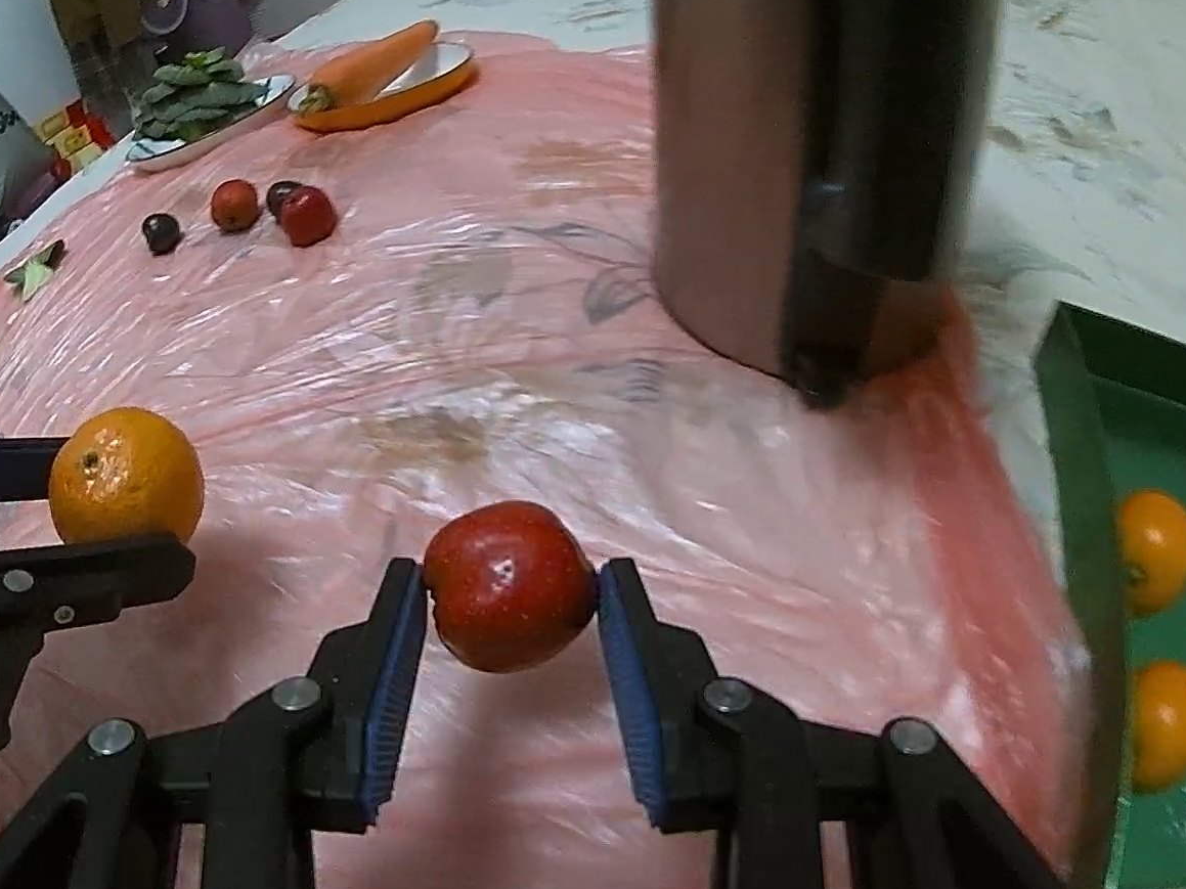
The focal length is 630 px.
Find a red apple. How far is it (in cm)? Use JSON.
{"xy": [511, 587], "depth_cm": 10.6}
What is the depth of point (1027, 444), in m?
0.174
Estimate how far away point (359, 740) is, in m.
0.072
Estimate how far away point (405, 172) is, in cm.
36.6
